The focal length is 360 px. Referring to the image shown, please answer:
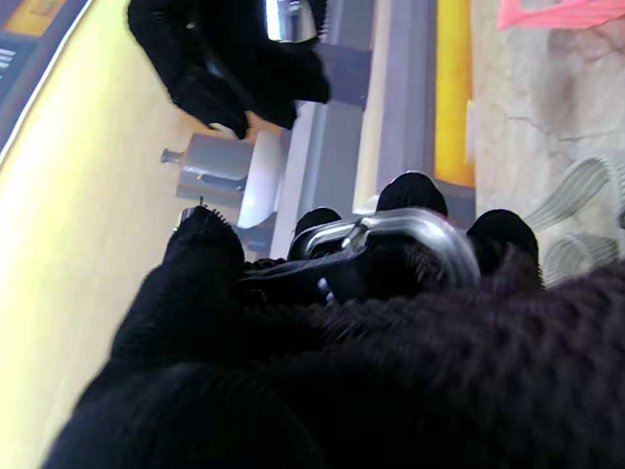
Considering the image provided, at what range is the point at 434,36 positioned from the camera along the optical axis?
0.624m

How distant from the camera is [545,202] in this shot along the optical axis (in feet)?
1.011

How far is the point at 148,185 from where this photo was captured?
1.502 ft

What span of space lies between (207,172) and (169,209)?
69 mm

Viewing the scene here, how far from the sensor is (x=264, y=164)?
19.38 inches

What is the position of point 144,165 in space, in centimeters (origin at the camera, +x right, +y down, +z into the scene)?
(-21.9, -8.9, 46.7)

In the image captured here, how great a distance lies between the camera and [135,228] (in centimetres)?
43.4

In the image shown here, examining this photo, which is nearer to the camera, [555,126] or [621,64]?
[621,64]

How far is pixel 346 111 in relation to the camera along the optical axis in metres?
0.543

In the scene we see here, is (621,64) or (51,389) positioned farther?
(51,389)

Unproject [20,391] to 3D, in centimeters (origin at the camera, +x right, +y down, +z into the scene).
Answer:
(-30.3, 16.3, 35.7)

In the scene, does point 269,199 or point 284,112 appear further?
point 269,199

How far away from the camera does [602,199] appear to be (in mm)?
279

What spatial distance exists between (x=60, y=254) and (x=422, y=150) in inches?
19.76

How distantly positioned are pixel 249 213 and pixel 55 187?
0.242m

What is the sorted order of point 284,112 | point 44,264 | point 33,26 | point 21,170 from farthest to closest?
point 33,26
point 21,170
point 44,264
point 284,112

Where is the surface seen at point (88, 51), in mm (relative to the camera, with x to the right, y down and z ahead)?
(-331, -270, 528)

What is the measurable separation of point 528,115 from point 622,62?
0.131 m

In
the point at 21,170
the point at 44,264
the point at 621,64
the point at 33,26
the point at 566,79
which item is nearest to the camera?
the point at 621,64

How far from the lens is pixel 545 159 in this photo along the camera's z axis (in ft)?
1.199

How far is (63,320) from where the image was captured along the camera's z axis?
386 millimetres

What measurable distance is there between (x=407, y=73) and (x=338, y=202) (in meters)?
0.267

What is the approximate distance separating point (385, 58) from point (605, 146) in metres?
0.391
